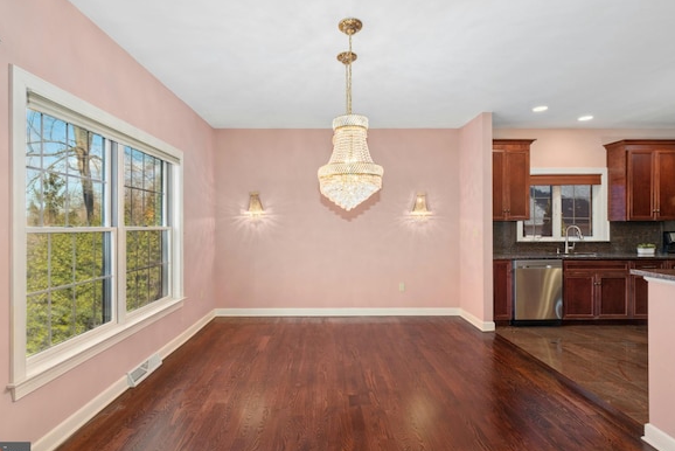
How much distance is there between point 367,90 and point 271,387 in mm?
3052

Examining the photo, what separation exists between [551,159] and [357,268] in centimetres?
338

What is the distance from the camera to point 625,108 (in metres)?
4.41

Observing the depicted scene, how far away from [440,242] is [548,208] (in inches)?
70.4

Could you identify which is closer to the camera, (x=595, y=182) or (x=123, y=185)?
(x=123, y=185)

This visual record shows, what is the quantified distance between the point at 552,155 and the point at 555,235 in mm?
1211

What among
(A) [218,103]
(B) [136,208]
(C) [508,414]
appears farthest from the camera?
(A) [218,103]

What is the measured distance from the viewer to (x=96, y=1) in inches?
84.4

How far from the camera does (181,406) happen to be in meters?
2.57

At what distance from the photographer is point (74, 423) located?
2.21m

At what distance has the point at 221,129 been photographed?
508 cm

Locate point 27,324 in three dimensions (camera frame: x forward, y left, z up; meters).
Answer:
(1.97, 1.83, -0.58)

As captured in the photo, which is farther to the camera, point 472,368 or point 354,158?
point 472,368

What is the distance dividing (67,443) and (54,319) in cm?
76

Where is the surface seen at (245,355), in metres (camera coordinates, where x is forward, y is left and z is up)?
(3.57, 0.96, -1.35)

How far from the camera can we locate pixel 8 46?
173 cm

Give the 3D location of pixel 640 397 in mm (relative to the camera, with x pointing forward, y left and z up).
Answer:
(2812, -2352, -1338)

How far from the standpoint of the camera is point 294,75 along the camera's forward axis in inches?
129

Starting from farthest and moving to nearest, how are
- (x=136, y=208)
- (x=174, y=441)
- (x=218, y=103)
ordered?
1. (x=218, y=103)
2. (x=136, y=208)
3. (x=174, y=441)

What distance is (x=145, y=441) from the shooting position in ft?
7.04

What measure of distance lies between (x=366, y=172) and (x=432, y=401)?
1.82m

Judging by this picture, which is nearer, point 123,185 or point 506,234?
point 123,185

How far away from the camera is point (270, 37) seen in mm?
2623
